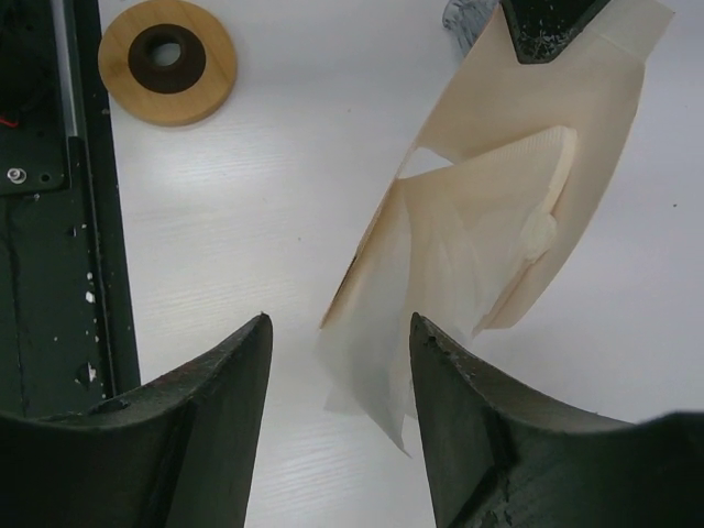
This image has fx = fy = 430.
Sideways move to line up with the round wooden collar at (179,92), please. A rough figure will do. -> Probably 0.15 m left.
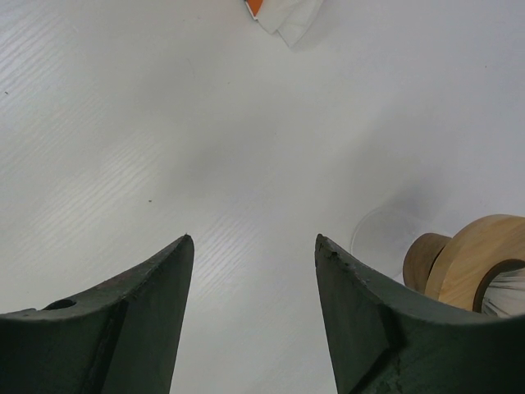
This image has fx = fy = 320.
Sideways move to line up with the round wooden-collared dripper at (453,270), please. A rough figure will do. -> Probably 0.13 m right.
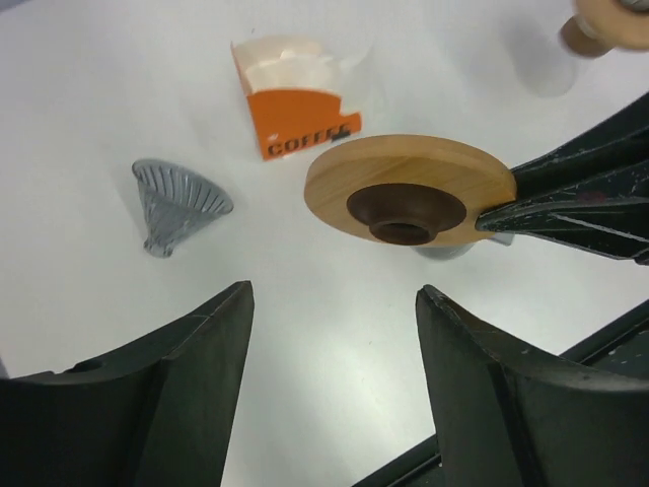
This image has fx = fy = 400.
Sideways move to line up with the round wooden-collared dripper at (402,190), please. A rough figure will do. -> Probably 0.04 m right.
